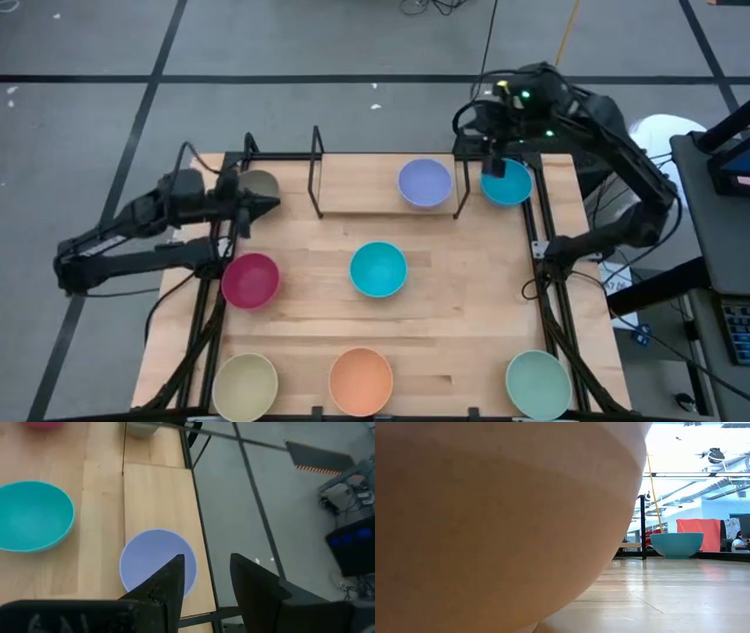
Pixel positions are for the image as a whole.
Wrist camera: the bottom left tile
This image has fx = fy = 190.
how far to strafe and how far to raise or lower to aim at the lavender bowl @ (153,566)
[A] 87 millimeters right / 167 millimeters up
[B] 87 millimeters left / 167 millimeters up
[C] 87 millimeters right / 167 millimeters down
[D] 87 millimeters left / 167 millimeters down

D

if the hand moves 200 millimeters straight ahead, does it still fall short of the lavender bowl @ (153,566)
[A] No
[B] Yes

B

